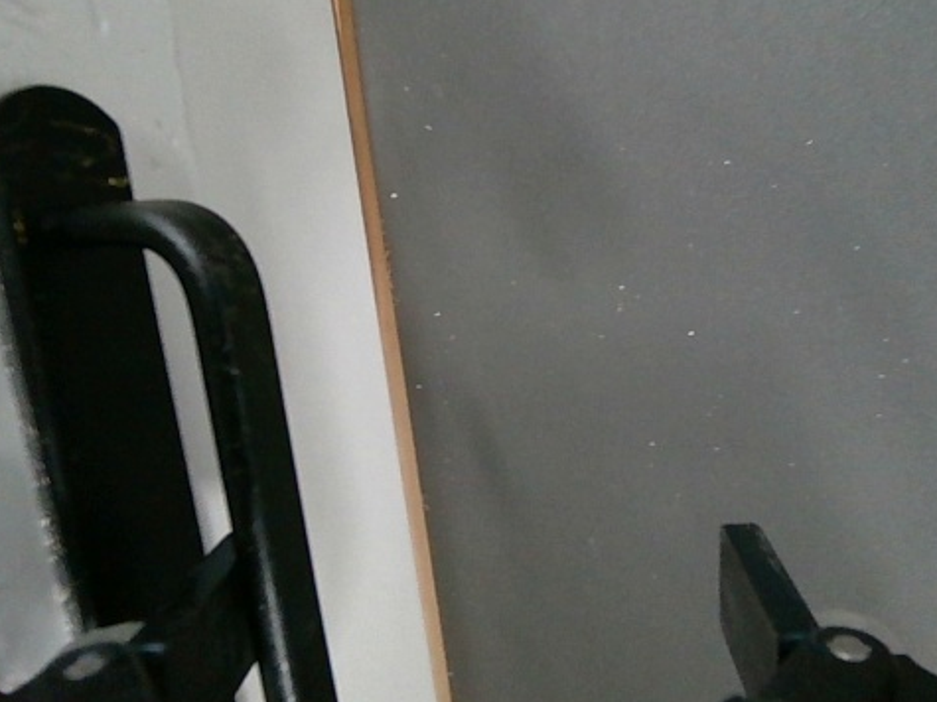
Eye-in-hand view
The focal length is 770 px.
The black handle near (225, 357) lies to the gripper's left.
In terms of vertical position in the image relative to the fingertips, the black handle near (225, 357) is further up.
